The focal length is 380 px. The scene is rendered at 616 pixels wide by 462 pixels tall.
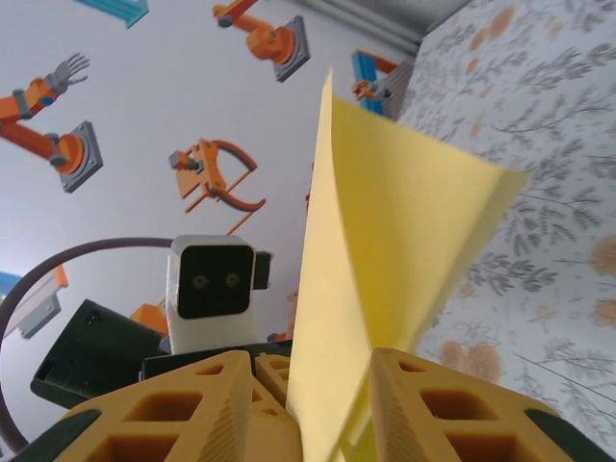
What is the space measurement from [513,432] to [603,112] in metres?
0.328

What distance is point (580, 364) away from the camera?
0.251 m

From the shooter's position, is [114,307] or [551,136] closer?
[551,136]

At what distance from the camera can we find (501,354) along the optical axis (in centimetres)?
31.4

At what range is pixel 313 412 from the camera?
13.1 cm

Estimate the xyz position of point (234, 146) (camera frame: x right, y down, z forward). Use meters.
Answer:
(-0.135, -0.151, 0.684)

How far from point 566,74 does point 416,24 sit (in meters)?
0.464

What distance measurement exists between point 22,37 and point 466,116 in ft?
2.204

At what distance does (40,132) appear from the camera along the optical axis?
0.606m

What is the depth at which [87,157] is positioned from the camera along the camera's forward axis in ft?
2.058

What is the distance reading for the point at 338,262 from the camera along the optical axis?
11.7 cm

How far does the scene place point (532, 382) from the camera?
0.280 metres

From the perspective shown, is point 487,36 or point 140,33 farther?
point 140,33

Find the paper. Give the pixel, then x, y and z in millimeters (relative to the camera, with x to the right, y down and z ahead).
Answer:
[384,260], at (23, 9, 116)

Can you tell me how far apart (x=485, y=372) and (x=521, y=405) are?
11.81 inches

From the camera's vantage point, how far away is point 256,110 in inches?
27.09

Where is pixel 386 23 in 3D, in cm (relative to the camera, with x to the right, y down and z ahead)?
(14.6, -39.0, 71.1)
